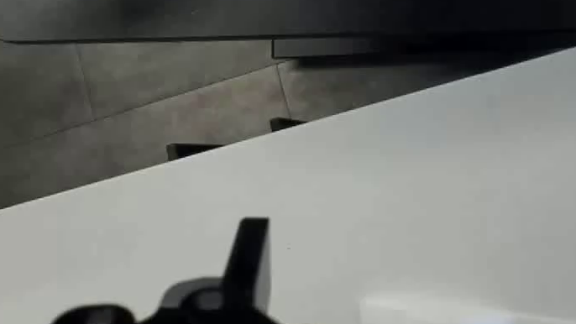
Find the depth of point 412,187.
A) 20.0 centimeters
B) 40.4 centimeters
B) 40.4 centimeters
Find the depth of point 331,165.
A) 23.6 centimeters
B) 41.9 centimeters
B) 41.9 centimeters
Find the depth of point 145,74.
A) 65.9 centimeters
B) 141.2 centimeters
B) 141.2 centimeters
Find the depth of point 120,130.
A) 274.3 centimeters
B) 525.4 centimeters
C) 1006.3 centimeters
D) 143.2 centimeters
D) 143.2 centimeters
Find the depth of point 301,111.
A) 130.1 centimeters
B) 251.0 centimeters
A) 130.1 centimeters
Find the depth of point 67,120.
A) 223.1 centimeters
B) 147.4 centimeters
B) 147.4 centimeters
